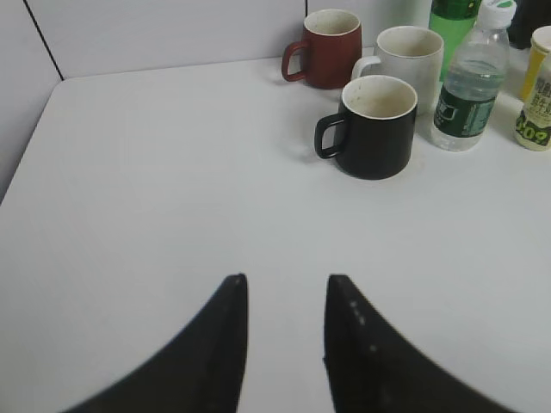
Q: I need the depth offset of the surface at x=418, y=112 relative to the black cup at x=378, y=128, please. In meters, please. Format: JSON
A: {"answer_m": 0.128}
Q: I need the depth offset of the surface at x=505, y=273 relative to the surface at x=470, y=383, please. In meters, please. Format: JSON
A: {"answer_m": 0.065}
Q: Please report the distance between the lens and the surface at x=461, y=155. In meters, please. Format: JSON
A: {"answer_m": 0.511}
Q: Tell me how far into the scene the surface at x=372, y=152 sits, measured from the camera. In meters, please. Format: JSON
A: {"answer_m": 0.455}
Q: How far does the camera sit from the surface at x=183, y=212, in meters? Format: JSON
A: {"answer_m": 0.472}
